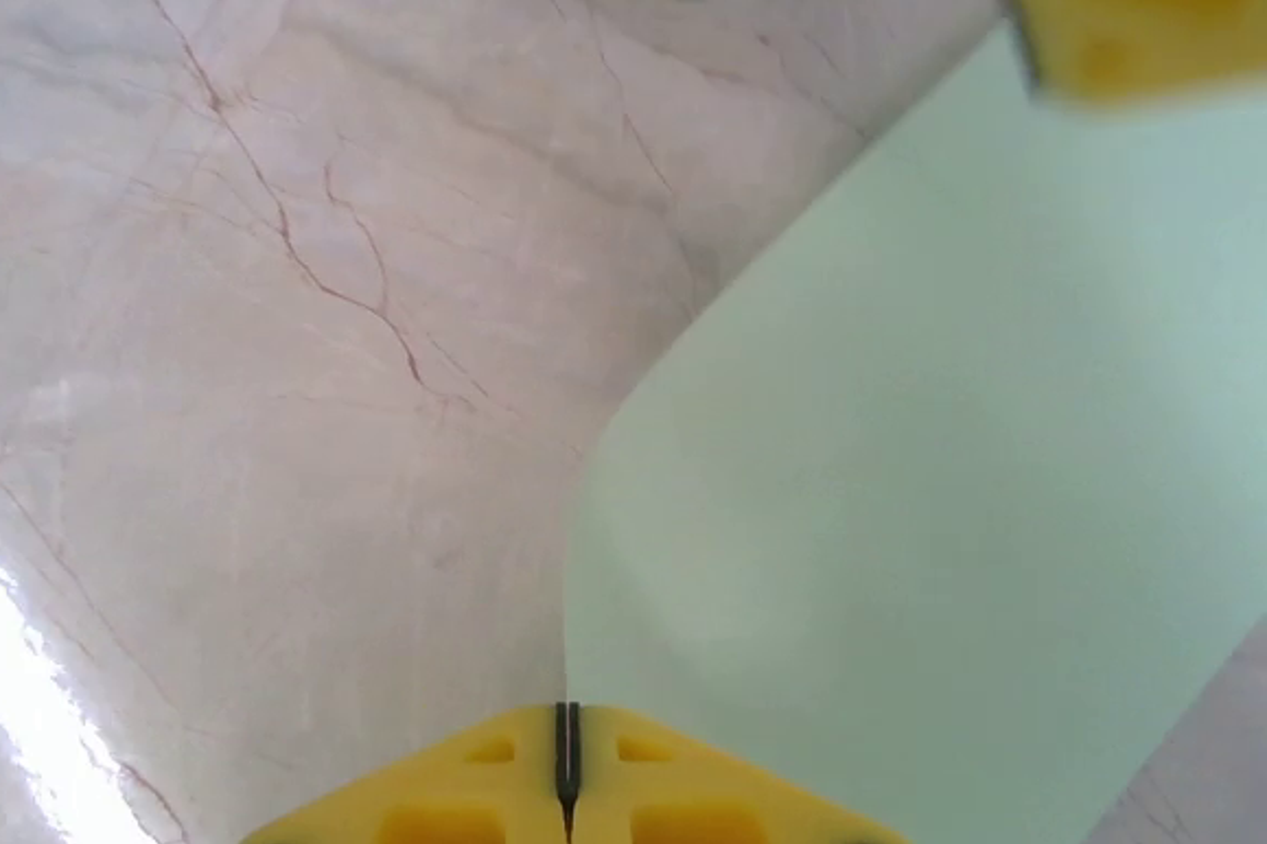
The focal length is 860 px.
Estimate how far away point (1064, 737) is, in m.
0.133
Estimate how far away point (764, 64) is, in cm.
14.4
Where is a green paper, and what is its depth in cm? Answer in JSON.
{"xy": [920, 536], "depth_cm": 13.3}
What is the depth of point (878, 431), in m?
0.134
